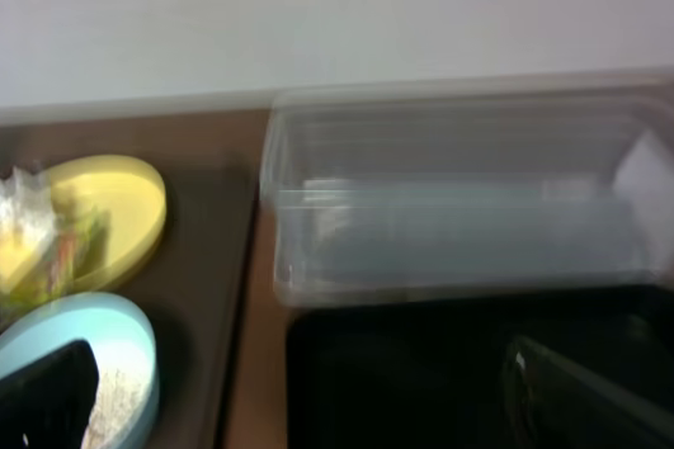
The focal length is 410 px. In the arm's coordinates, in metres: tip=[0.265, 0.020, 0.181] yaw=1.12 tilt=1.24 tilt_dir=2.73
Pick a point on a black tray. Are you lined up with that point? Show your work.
Black tray: at (394, 364)
Going straight down, the gripper lands: below the image
Offset right in the image ≈ 0.051 m
Offset up in the image ≈ 0.096 m
Image right, in the arm's axes = (cos(yaw), sin(yaw)) = (cos(1.12), sin(1.12)) = (0.436, 0.900)
Image up, in the arm's axes = (-sin(yaw), cos(yaw)) = (-0.900, 0.436)
Move = offset right * image right + offset up * image up = 0.051 * (0.436, 0.900) + 0.096 * (-0.900, 0.436) = (-0.064, 0.088) m
Target = tip + move = (0.265, 0.020) + (-0.064, 0.088) = (0.201, 0.108) m
Distance to move = sqrt((-0.064)^2 + 0.088^2) = 0.109 m
Lined up (within 0.02 m)? 0.109 >= 0.02, so no
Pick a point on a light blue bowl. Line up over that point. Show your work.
Light blue bowl: at (95, 316)
Going straight down, the gripper lands: below the image
Offset right in the image ≈ -0.157 m
Offset up in the image ≈ 0.121 m
Image right, in the arm's axes = (cos(yaw), sin(yaw)) = (cos(1.12), sin(1.12)) = (0.436, 0.900)
Image up, in the arm's axes = (-sin(yaw), cos(yaw)) = (-0.900, 0.436)
Move = offset right * image right + offset up * image up = -0.157 * (0.436, 0.900) + 0.121 * (-0.900, 0.436) = (-0.177, -0.089) m
Target = tip + move = (0.265, 0.020) + (-0.177, -0.089) = (0.088, -0.069) m
Distance to move = sqrt((-0.177)^2 + (-0.089)^2) = 0.198 m
Lined up to begin with (within 0.02 m)? 0.198 >= 0.02, so no
